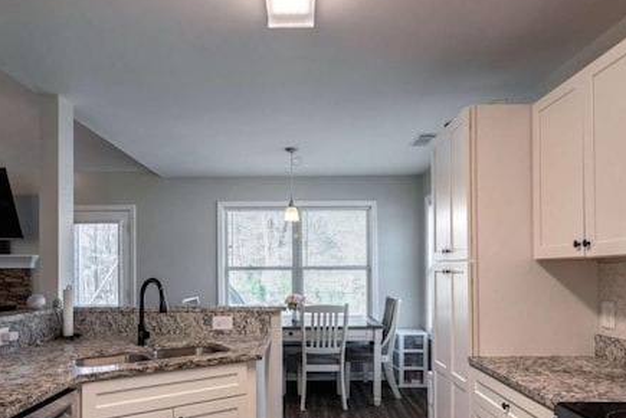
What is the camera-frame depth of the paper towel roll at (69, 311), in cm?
245.7
